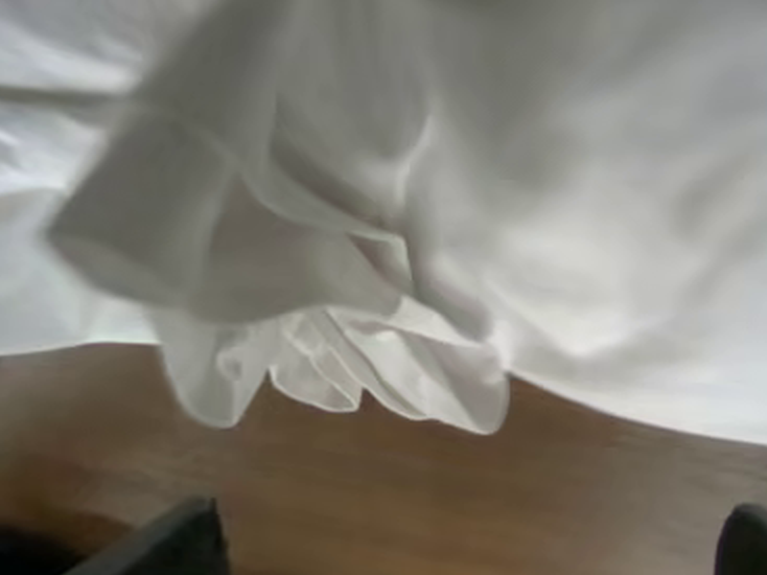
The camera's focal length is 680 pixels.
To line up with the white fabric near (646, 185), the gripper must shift right.
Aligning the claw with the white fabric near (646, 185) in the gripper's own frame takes 4.3 centimetres to the right and 2.4 centimetres up.
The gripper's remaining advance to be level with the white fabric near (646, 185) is 9.3 centimetres.
